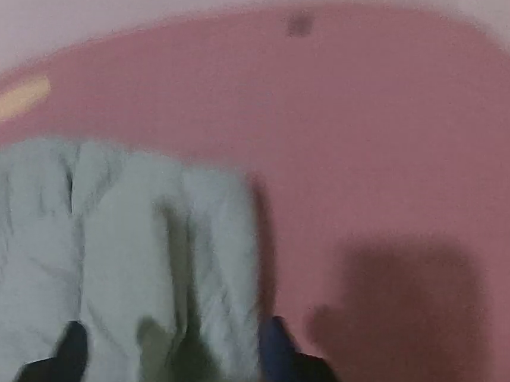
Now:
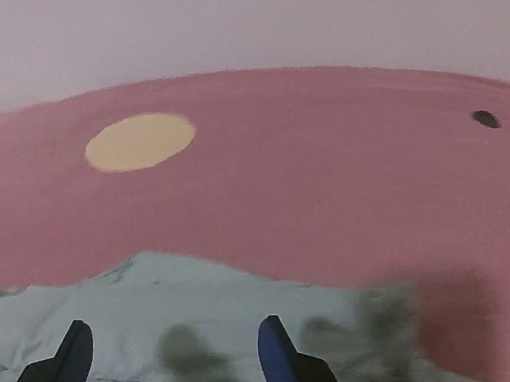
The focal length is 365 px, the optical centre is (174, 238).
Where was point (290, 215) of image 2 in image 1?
[104, 118]
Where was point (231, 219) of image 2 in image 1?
[65, 129]
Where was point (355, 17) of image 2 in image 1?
out of view
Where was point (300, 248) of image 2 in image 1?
[106, 134]
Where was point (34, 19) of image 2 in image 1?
out of view
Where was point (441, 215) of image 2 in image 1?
[224, 94]
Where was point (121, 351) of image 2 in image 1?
out of view
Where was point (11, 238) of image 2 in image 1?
out of view
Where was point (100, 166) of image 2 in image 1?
out of view
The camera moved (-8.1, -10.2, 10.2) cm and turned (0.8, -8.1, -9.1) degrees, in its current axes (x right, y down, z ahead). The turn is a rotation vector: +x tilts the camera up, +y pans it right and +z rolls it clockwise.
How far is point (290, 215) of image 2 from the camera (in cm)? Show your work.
In image 1: (104, 118)
Lens distortion: too large to triangulate
Depth ~ 24.3 cm
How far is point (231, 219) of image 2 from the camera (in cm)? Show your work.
In image 1: (65, 129)
Lens distortion: too large to triangulate
Depth ~ 25.2 cm
